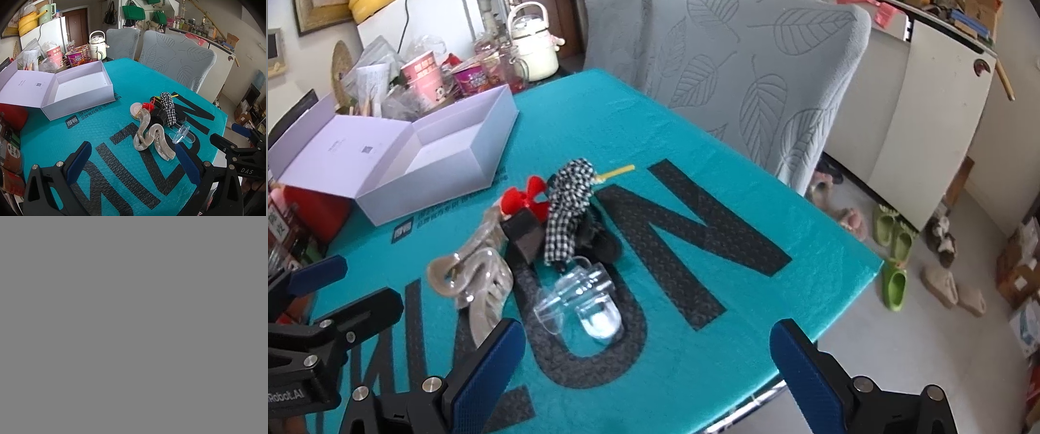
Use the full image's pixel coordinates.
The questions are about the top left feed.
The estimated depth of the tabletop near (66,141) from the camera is nineteen centimetres.
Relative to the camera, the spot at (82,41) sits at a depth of two hundred sixty-five centimetres.
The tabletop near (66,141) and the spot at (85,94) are twelve centimetres apart.
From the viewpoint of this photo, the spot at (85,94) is twenty-three centimetres away.
